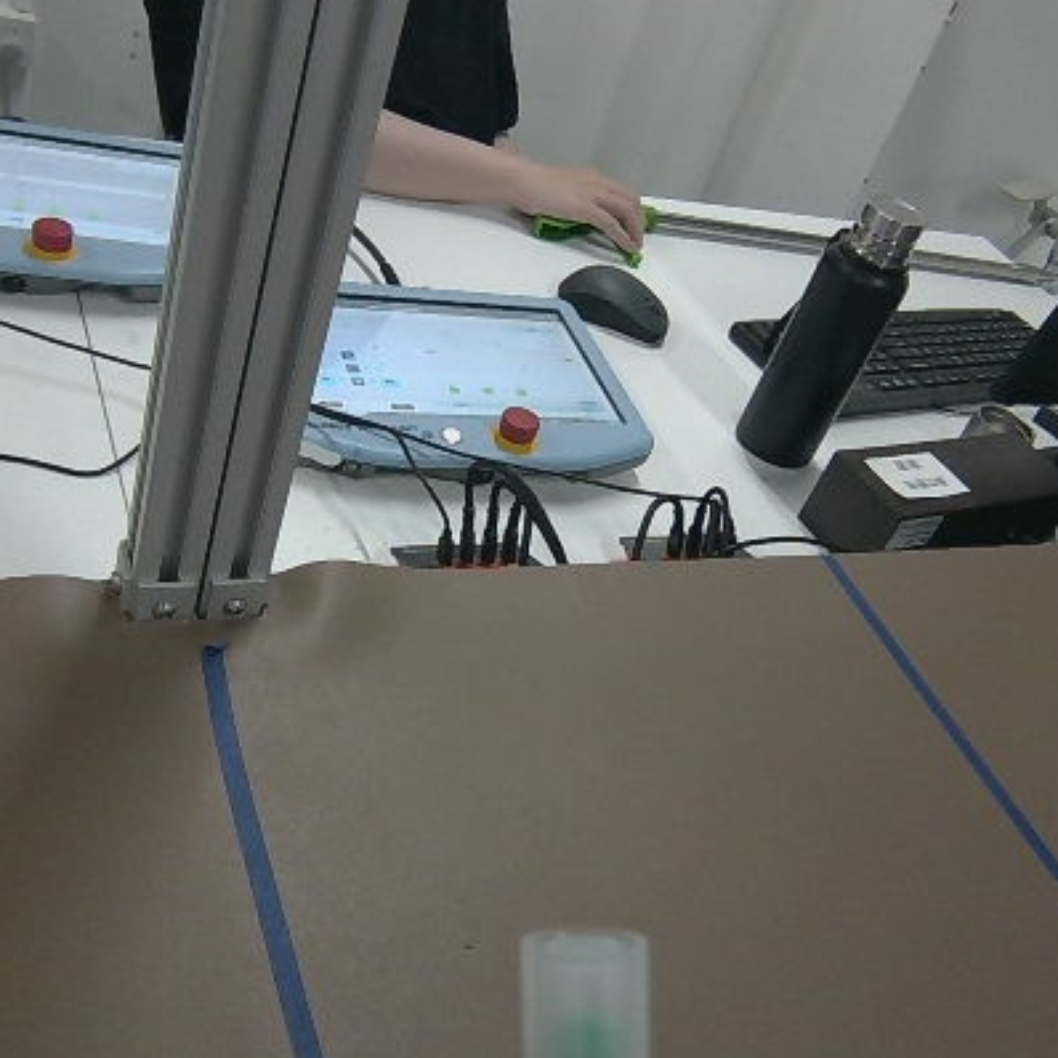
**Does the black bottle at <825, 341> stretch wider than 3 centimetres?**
Yes.

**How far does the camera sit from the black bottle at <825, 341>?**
97.7 centimetres.

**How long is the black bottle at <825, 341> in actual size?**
23.1 centimetres.

